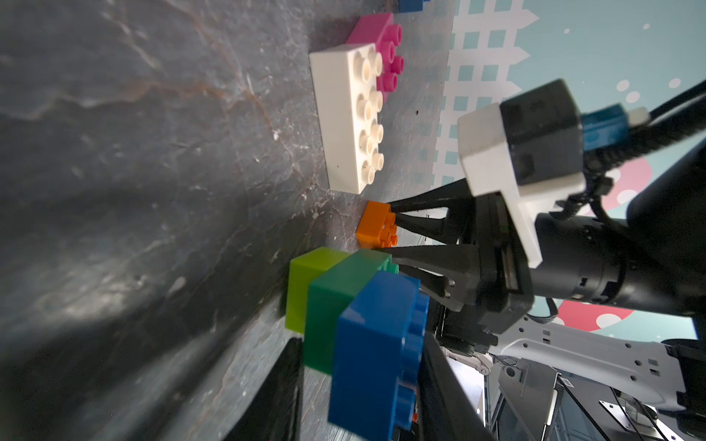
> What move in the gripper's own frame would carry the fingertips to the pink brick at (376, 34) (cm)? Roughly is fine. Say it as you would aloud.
one centimetre to the right / eleven centimetres up / nine centimetres forward
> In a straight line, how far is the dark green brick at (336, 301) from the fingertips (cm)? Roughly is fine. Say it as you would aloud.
two centimetres
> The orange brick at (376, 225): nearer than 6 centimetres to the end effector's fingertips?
no
